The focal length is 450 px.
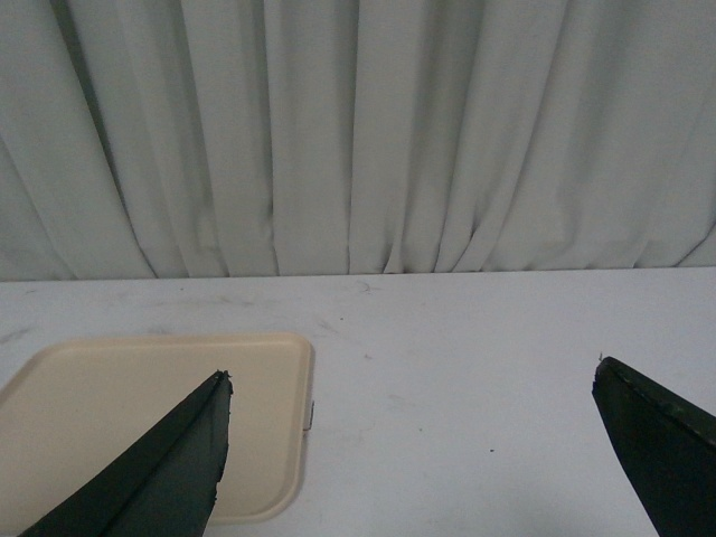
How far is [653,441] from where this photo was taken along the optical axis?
0.082 m

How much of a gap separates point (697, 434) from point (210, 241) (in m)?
0.587

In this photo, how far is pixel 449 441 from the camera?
0.399m

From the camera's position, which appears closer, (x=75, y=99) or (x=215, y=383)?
(x=215, y=383)

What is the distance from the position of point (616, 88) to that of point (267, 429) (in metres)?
0.511

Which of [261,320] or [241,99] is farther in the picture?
[261,320]

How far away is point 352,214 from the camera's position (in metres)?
0.567

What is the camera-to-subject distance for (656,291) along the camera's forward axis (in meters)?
0.602

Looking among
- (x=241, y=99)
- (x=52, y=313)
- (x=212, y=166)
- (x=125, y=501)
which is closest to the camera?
(x=125, y=501)

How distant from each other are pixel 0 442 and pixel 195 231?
299 millimetres

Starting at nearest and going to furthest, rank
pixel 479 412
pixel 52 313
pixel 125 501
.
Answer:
pixel 125 501 → pixel 479 412 → pixel 52 313

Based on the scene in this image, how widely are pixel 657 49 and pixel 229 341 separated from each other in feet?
1.824

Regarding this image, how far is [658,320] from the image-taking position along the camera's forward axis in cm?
54.8

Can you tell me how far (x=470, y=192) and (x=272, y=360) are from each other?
0.308 metres

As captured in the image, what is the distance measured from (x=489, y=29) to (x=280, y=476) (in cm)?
45.9

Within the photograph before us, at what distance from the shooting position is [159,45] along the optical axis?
1.473ft

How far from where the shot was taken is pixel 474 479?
0.367 metres

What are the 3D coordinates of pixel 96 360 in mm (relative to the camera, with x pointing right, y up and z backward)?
(-292, -97, -492)

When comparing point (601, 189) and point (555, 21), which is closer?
point (555, 21)

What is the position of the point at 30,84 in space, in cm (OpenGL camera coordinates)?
(-35.0, 20.3, -47.1)

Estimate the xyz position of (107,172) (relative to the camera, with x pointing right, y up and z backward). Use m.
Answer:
(-0.307, 0.124, -0.541)

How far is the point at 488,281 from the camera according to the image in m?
0.628

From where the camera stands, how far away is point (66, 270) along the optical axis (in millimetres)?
632
